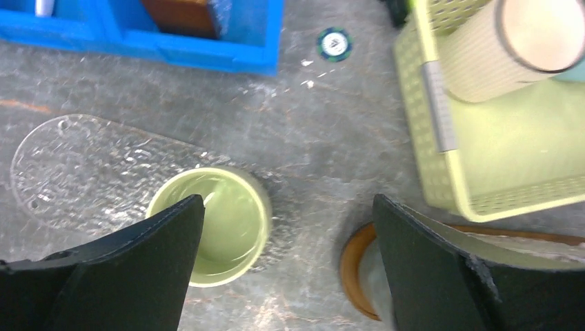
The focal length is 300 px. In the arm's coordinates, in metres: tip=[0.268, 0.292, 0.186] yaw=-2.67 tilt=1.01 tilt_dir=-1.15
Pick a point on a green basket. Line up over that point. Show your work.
Green basket: at (500, 146)
Spot straight below the gripper: (276, 201)
Gap right in the image ≈ 0.258 m
Gap up in the image ≈ 0.063 m
Image right, in the arm's axes = (cos(yaw), sin(yaw)) = (cos(-2.67), sin(-2.67)) = (-0.891, -0.454)
Image up, in the arm's axes = (-sin(yaw), cos(yaw)) = (0.454, -0.891)
Move = gap right × image right + gap up × image up = 0.258 × (-0.891, -0.454) + 0.063 × (0.454, -0.891) = (-0.201, -0.173) m
Target = tip + move = (0.268, 0.292) + (-0.201, -0.173) = (0.067, 0.119) m
Length of the move = √((-0.201)² + (-0.173)²) = 0.265 m
Already lined up (within 0.02 m)? 0.265 ≥ 0.02, so no
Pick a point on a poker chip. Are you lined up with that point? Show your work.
Poker chip: at (334, 41)
Spot straight below the gripper: (276, 201)
Gap right in the image ≈ 0.064 m
Gap up in the image ≈ 0.180 m
Image right, in the arm's axes = (cos(yaw), sin(yaw)) = (cos(-2.67), sin(-2.67)) = (-0.891, -0.454)
Image up, in the arm's axes = (-sin(yaw), cos(yaw)) = (0.454, -0.891)
Move = gap right × image right + gap up × image up = 0.064 × (-0.891, -0.454) + 0.180 × (0.454, -0.891) = (0.025, -0.189) m
Target = tip + move = (0.268, 0.292) + (0.025, -0.189) = (0.293, 0.103) m
Length of the move = √(0.025² + (-0.189)²) = 0.191 m
Lined up (within 0.02 m)? 0.191 ≥ 0.02, so no
